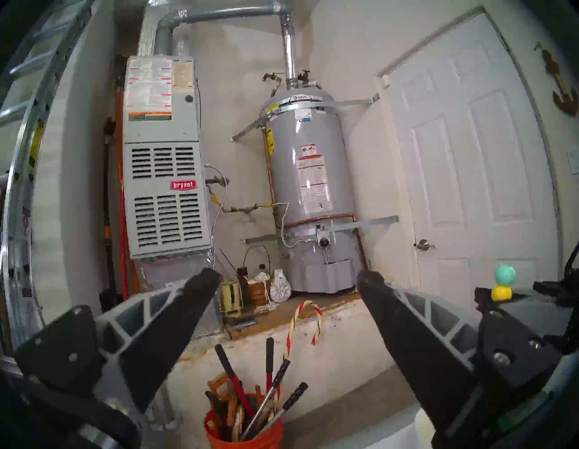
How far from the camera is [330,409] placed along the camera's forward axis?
45.06 inches

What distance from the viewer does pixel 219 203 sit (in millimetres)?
1652

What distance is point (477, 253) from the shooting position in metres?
1.024

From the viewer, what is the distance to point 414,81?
1.201 metres

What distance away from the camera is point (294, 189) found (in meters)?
1.483

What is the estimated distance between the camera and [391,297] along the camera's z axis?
85 millimetres

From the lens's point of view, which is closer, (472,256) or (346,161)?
(472,256)

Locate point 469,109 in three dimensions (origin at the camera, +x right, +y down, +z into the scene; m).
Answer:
(0.931, -0.586, 0.953)

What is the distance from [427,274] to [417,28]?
1.519m

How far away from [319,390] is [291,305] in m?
0.520

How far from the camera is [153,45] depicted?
3.398 feet

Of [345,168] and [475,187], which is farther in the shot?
[345,168]

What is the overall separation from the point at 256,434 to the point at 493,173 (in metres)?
1.564

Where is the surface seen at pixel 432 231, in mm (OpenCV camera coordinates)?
(865, 45, 1255)

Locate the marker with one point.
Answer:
(503,276)

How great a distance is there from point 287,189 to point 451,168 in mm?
982

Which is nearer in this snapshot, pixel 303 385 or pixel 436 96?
pixel 303 385

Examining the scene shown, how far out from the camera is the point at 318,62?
1.956 meters
